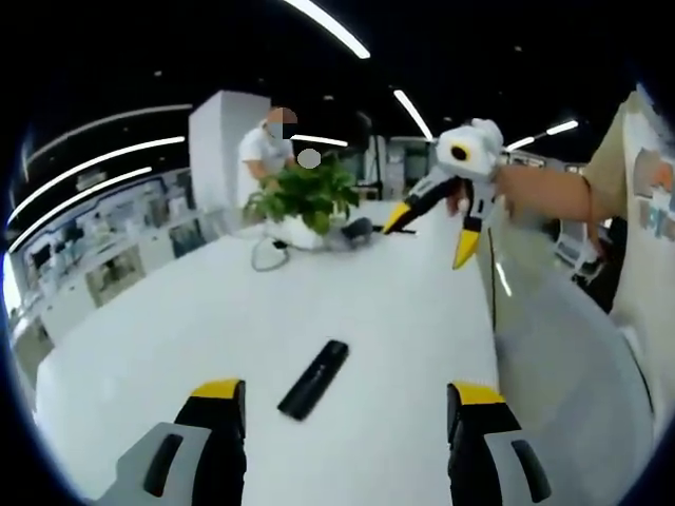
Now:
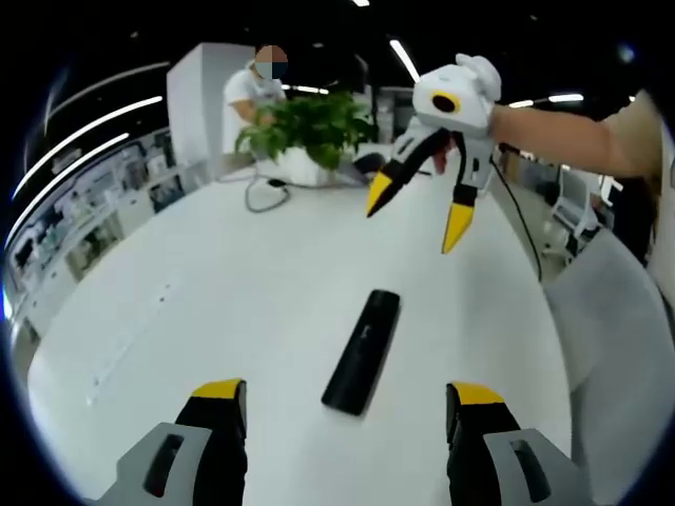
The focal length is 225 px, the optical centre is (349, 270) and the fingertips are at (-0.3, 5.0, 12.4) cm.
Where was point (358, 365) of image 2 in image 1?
[312, 388]
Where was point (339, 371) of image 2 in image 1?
[296, 391]
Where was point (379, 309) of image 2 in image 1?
[334, 355]
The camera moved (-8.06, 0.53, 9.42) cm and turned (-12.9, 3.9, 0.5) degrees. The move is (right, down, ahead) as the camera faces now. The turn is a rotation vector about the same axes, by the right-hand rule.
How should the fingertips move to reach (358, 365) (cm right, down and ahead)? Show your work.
In image 1: (312, 388)
Lens distortion: too large to triangulate
Depth by eye ≈ 20.1 cm
Right of the camera ≈ 0.9 cm
Down from the camera ≈ 9.0 cm
Offset = (right, down, depth) - fingertips = (0.9, 9.0, 20.1) - (-0.3, 5.0, 12.4) = (1.2, 4.0, 7.7) cm
Between the fingers? no
